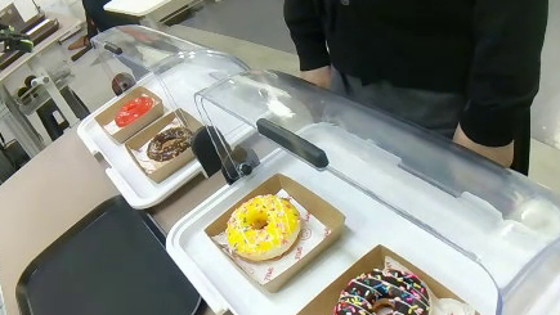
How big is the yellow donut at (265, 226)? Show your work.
True size ≈ 8.6 cm
Opposite edges: (237, 254), (289, 202)
Size in the image = sqrt((289 - 237)^2 + (254 - 202)^2) = 74 px
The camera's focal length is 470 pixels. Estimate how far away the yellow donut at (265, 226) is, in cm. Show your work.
Depth = focal length * true size / size in the image = 470 * 8.6 / 74 = 54.6 cm
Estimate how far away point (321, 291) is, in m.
0.47
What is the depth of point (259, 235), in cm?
55.1
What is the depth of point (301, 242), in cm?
54.0
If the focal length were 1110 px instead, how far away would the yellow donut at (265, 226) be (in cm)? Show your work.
Depth = focal length * true size / size in the image = 1110 * 8.6 / 74 = 129.0 cm
